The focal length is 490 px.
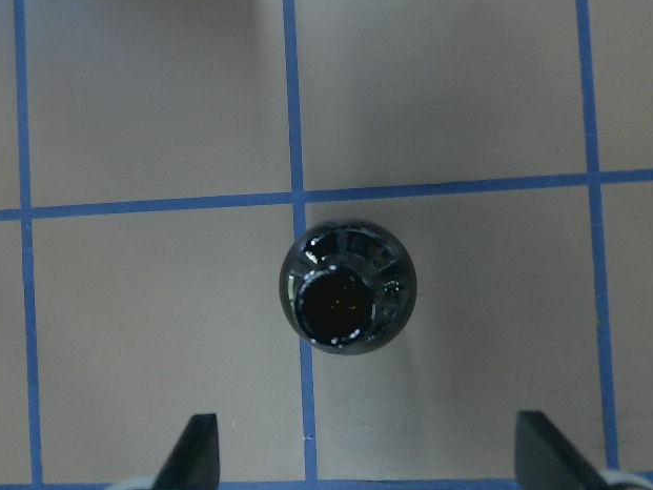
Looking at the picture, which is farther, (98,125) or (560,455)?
(98,125)

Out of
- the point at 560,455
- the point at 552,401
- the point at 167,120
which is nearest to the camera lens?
the point at 560,455

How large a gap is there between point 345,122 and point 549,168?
17.1 centimetres

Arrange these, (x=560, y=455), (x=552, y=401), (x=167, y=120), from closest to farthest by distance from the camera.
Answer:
(x=560, y=455)
(x=552, y=401)
(x=167, y=120)

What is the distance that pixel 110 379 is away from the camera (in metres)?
0.416

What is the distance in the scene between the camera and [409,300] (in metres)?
0.256

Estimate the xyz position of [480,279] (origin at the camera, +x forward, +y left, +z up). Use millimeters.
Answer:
(397, -125, -28)

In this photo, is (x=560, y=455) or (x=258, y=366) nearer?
(x=560, y=455)

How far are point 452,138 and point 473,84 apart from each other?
48mm

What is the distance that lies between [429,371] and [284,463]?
0.468 feet

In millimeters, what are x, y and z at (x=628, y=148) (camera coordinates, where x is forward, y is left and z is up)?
(392, -244, 78)

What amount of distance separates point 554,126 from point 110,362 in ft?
1.380

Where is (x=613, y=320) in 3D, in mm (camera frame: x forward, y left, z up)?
(389, -231, -60)

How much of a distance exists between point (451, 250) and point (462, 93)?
0.429 feet

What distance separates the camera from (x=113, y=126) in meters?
0.422

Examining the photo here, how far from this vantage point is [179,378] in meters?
0.412

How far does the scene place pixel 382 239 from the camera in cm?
24.6

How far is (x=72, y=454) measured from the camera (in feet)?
1.366

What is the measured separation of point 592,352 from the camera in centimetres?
39.0

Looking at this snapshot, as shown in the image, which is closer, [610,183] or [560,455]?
[560,455]

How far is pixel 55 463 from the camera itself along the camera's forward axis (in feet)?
1.368

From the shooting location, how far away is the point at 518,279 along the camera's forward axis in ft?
1.296

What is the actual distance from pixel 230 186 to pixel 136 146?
3.56 inches
